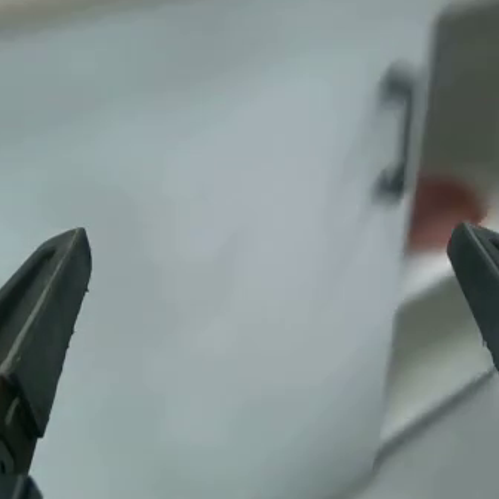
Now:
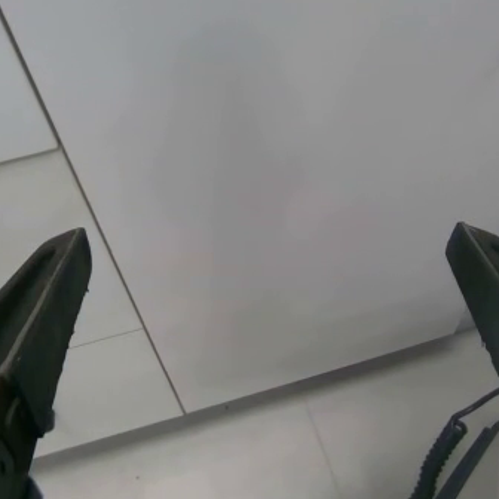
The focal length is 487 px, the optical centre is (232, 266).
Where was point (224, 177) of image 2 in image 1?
[127, 416]
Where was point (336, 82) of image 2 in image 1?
[214, 314]
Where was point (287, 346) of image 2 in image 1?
out of view
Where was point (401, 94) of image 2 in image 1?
[273, 305]
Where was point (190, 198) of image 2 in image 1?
[96, 444]
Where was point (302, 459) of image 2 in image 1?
out of view
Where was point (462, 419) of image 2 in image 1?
out of view
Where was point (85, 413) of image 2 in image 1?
out of view
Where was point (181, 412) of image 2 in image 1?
out of view
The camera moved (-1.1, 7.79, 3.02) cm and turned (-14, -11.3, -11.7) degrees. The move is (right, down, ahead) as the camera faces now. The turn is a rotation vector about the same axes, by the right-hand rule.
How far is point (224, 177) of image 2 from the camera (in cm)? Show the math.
Match in image 1: (127, 416)
Lens distortion: small
With the camera's turn undone = (127, 416) rotated by (14, 11.3, 11.7) degrees = (212, 278)
Parallax in y = 278 - 177 = 101 px
Pixels from centre = 278 - 266 = 12 px
Depth = (focal length × move down - pixels from centre × move ahead) / parallax = (487 × 7.79 - 12 × 3.02) / 101 = (3793.73 - 36.24) / 101 = 3757.49 / 101 = 37.2 cm
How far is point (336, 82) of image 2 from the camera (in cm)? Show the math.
Match in image 1: (214, 314)
Lens distortion: small
With the camera's turn undone = (214, 314) rotated by (14, 11.3, 11.7) degrees = (313, 200)
Parallax in y = 200 - 82 = 118 px
Pixels from centre = 200 - 266 = -66 px
Depth = (focal length × move down - pixels from centre × move ahead) / parallax = (487 × 7.79 - (-66) × 3.02) / 118 = (3793.73 - (-199.32)) / 118 = 3993.05 / 118 = 33.8 cm
